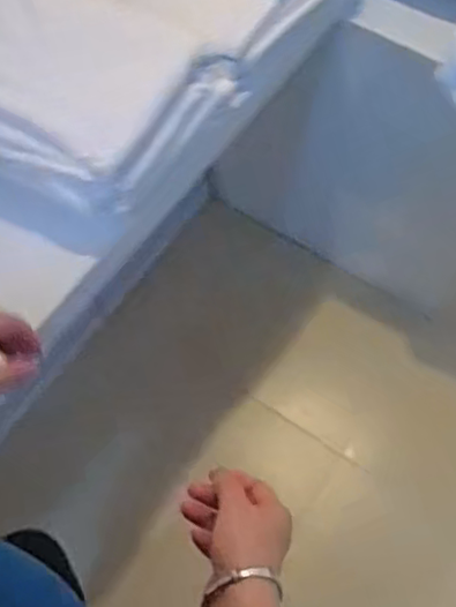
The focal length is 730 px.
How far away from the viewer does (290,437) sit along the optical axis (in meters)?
1.51

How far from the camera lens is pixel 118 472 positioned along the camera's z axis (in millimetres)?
1703

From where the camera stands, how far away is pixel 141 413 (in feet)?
5.86

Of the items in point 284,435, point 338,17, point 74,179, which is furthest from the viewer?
point 284,435

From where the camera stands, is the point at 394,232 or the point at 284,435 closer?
the point at 284,435

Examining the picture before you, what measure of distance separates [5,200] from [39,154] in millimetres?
88

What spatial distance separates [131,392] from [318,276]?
533 mm

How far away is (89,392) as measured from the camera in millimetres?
1809

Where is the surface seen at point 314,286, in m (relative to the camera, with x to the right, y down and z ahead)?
(0.209, -0.040, 1.756)

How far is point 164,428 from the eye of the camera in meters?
1.78

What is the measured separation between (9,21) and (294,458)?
99.1 cm

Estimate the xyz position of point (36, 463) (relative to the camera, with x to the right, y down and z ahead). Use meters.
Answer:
(-0.440, 0.369, 1.736)

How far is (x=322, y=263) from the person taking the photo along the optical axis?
5.728 ft

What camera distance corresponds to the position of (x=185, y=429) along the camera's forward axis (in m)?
1.78

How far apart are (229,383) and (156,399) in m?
0.18

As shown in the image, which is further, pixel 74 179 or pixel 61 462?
pixel 61 462

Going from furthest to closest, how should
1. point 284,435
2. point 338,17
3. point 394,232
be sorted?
point 394,232 > point 284,435 > point 338,17

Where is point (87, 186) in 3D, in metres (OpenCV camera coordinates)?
(-0.153, -0.128, 0.812)

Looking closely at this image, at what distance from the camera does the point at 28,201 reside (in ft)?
2.80

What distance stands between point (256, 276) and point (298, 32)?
87.6 centimetres

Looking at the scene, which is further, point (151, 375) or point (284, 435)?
point (151, 375)

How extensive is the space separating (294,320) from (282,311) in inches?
1.53

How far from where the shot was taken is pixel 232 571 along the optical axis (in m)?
0.51
